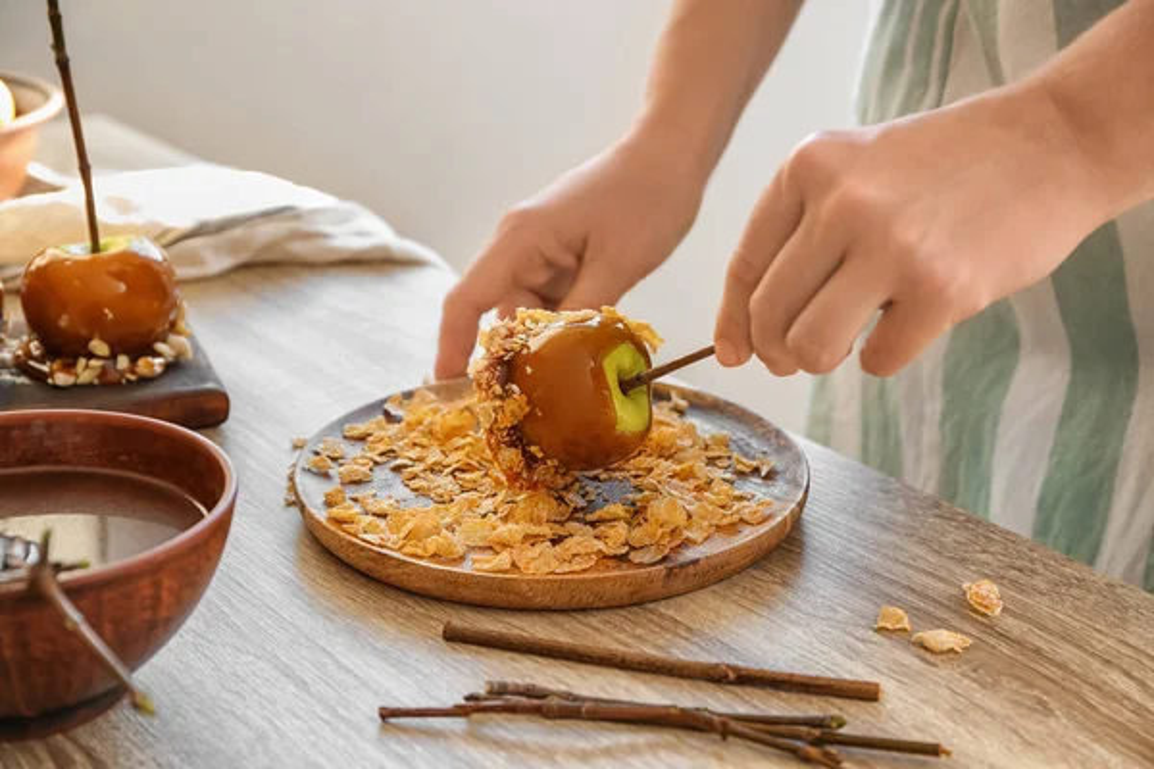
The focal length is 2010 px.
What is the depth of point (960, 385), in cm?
128.8
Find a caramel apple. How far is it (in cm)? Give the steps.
Pixel: (100, 298)
Opposite edges: (22, 304), (175, 293)
Size in pixels = √((175 − 22)² + (304 − 293)²) = 153 px
Actual size ≈ 8.6 cm
Depth = focal length × actual size / size in pixels = 2010 × 8.6 / 153 = 113.0 cm
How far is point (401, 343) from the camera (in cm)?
128.4
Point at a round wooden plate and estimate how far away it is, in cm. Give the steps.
Pixel: (608, 570)
Opposite edges: (324, 543), (801, 508)
Size in pixels = √((801 − 324)² + (543 − 508)²) = 478 px
Actual size ≈ 22.5 cm
Depth = focal length × actual size / size in pixels = 2010 × 22.5 / 478 = 94.6 cm
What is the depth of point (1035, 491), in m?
1.231
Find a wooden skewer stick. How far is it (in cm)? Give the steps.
Pixel: (752, 719)
Opposite edges: (468, 696), (949, 750)
Size in pixels = √((949 − 468)² + (750 − 696)²) = 484 px
Actual size ≈ 20.2 cm
Depth = focal length × actual size / size in pixels = 2010 × 20.2 / 484 = 83.9 cm
